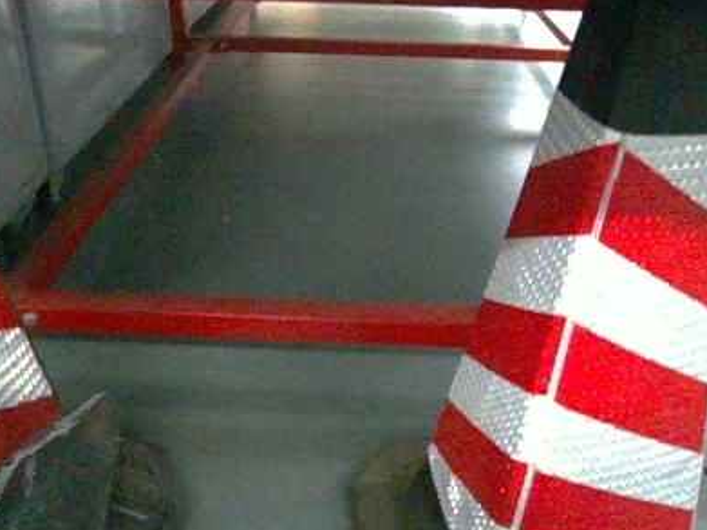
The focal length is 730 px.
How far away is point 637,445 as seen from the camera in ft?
1.892

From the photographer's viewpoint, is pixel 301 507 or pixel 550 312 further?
pixel 301 507

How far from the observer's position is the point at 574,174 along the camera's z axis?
20.20 inches

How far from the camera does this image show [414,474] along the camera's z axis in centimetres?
85.6

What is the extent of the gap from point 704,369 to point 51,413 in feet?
1.825

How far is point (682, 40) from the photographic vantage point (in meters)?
0.458

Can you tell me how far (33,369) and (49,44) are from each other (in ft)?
2.894

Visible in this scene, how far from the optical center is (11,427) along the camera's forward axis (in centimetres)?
61.7

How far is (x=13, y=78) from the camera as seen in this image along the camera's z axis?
3.923ft

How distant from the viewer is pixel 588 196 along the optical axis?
1.628 feet

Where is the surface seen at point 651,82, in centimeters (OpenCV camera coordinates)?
(19.0, -11.6, 46.5)

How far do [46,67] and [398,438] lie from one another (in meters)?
0.918

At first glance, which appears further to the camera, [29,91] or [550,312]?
[29,91]

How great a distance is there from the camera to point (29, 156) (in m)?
1.272

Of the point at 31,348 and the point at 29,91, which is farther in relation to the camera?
the point at 29,91

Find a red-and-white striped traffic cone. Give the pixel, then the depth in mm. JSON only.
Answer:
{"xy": [599, 312], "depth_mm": 521}

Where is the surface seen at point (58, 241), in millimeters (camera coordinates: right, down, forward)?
(-438, -35, 1086)

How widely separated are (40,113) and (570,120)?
106.7cm
